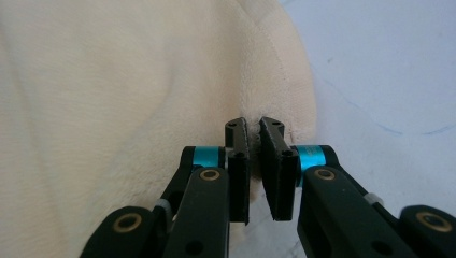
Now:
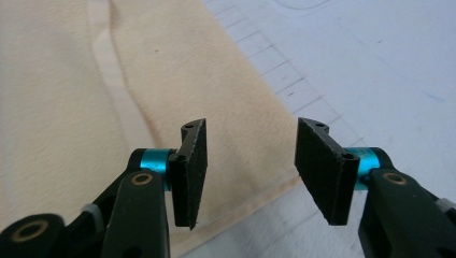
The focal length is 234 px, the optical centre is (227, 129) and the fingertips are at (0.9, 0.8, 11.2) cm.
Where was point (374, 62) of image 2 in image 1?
[323, 88]
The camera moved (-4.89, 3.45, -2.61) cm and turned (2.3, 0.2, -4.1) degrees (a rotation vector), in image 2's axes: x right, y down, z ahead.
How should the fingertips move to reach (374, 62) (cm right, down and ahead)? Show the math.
In image 1: (323, 88)
Lens distortion: small
Corrected for the turn = (323, 88) rotated by (-2.3, -0.2, 4.1) degrees = (324, 105)
Parallax in x = 324 − 374 = -50 px
Pixels from centre = 324 − 227 = 97 px
Depth = (focal length × move right − pixels from centre × move ahead) / parallax = (234 × (-4.89) − 97 × (-2.61)) / (-50) = (-1144.26 − (-253.17)) / (-50) = -891.09 / (-50) = 17.8 cm
Right of the camera ≈ 11.4 cm
Down from the camera ≈ -5.1 cm
Offset = (right, down, depth) − fingertips = (11.4, -5.1, 17.8) − (0.9, 0.8, 11.2) = (10.5, -5.9, 6.6) cm
Would closing now pinch that exact spot? no
